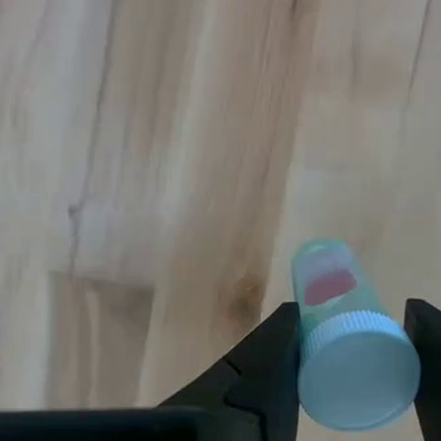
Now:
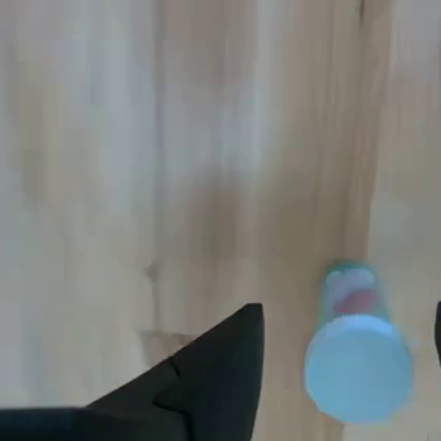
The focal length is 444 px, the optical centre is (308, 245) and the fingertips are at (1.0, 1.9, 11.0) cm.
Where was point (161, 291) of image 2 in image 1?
[80, 231]
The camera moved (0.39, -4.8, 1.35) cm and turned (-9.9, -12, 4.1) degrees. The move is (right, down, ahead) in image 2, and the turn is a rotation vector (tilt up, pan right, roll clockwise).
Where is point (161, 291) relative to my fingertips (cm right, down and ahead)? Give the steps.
Match in image 1: (80, 231)
Lens distortion: small
With the camera's turn undone = (80, 231) rotated by (9.9, 12, -4.1) degrees = (182, 169)
Disparity in y = 169 - 291 = -122 px
Pixels from centre = 169 - 245 = -76 px
Depth = (focal length * move down - pixels from centre * move ahead) / disparity = (444 * (-4.8) - (-76) * 1.35) / (-122) = (-2131.2 - (-102.6)) / (-122) = -2028.6 / (-122) = 16.6 cm
Right of the camera = (x - centre x) * depth / focal length = (161 - 308) * 16.6 / 444 = -5.5 cm
Down from the camera = (y - centre y) * depth / focal length = (291 - 245) * 16.6 / 444 = 1.7 cm
From the fingertips = (right, down, depth) - fingertips = (-5.5, 1.7, 16.6) - (1.0, 1.9, 11.0) = (-6.5, -0.2, 5.6) cm
If I closed now, would that point be between the fingertips? no
